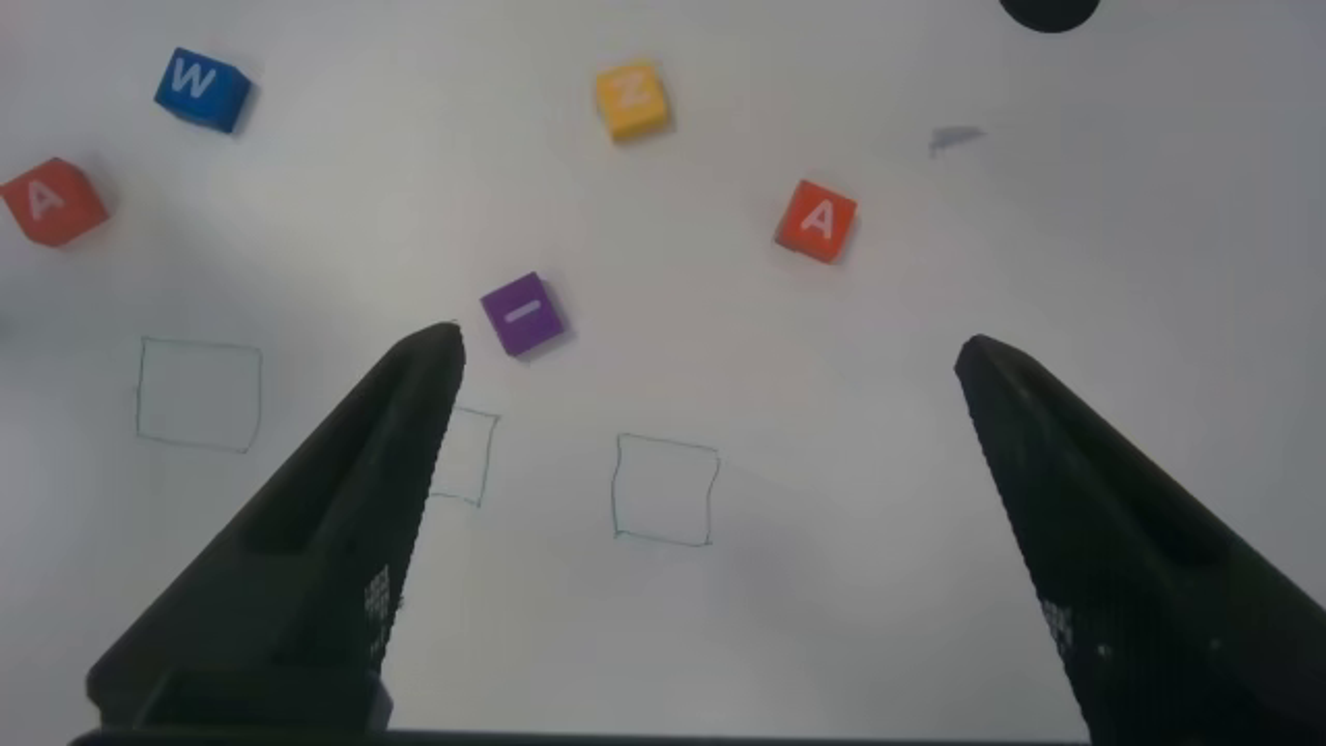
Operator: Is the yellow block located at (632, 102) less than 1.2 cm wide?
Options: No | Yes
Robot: No
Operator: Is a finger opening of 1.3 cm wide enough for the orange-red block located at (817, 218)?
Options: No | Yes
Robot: No
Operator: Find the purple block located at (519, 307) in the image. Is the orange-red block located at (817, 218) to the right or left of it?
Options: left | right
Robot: right
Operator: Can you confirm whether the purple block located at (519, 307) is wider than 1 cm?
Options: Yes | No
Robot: Yes
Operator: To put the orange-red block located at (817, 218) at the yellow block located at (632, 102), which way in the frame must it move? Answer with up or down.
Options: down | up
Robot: up
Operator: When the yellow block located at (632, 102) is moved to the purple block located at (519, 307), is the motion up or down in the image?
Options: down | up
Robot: down
